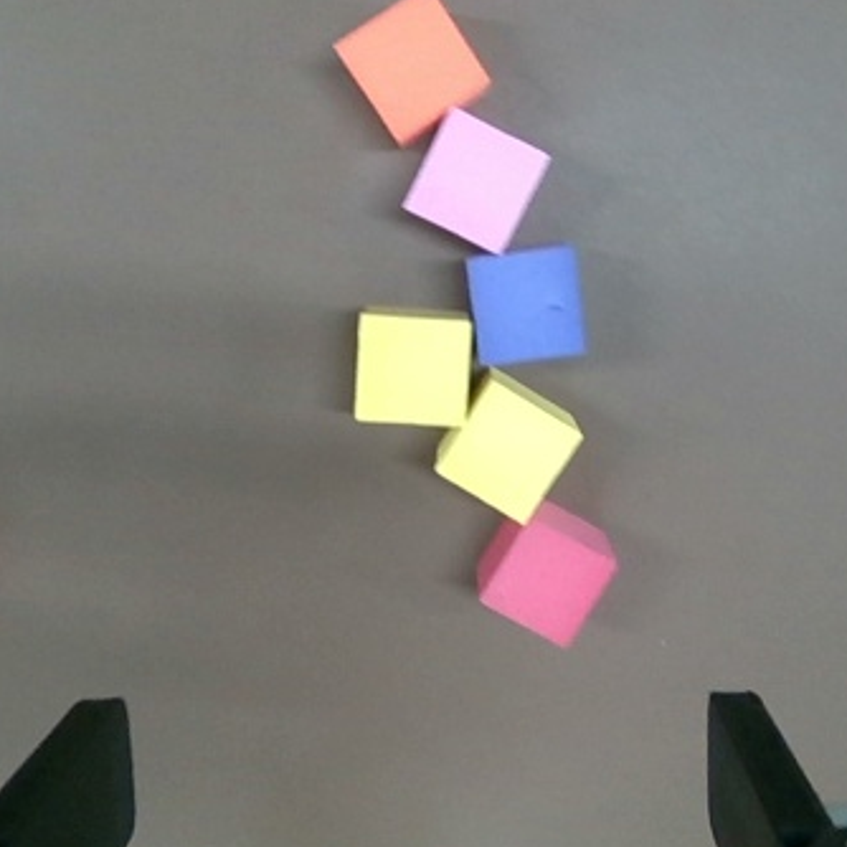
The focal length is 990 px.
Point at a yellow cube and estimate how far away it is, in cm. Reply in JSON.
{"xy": [516, 439], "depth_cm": 55.3}
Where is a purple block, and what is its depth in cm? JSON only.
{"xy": [475, 181], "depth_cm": 53.2}
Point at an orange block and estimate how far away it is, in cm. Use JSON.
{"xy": [414, 67], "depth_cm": 52.0}
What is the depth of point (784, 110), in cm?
58.2
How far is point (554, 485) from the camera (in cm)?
61.5
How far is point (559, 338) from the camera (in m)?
0.545
